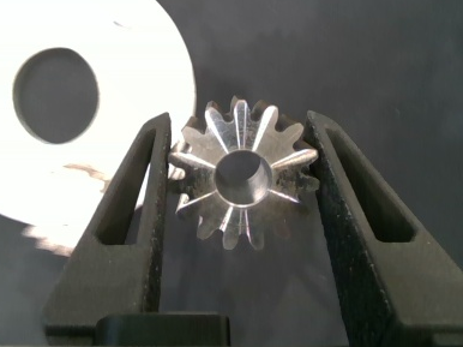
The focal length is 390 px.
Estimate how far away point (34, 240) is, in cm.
21.5
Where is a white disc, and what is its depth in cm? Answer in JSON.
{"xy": [44, 0], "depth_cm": 19.2}
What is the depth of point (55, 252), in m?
0.215
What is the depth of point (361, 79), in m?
0.201
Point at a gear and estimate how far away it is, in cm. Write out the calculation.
Pixel: (228, 153)
Edge pixels: (192, 215), (295, 122)
Size in the image = sqrt((295 - 192)^2 + (215 - 122)^2) = 139 px
Physical size ≈ 3.8 cm
Depth = focal length * physical size / size in the image = 390 * 3.8 / 139 = 10.7 cm
